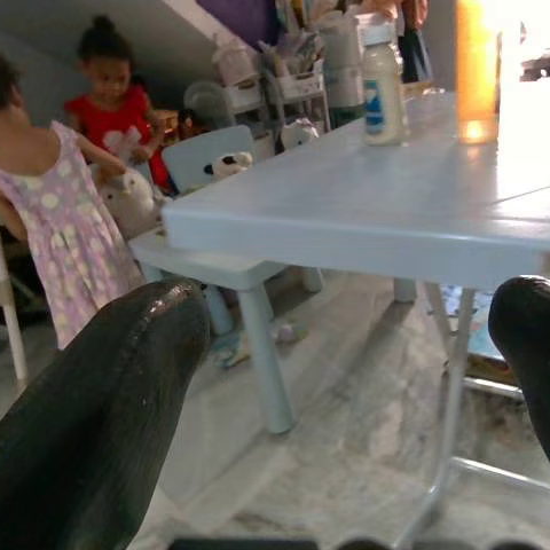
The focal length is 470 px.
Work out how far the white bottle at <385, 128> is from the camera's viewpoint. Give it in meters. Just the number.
0.601
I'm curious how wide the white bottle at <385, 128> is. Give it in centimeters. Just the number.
4.7
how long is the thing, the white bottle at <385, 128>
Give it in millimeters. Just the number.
140
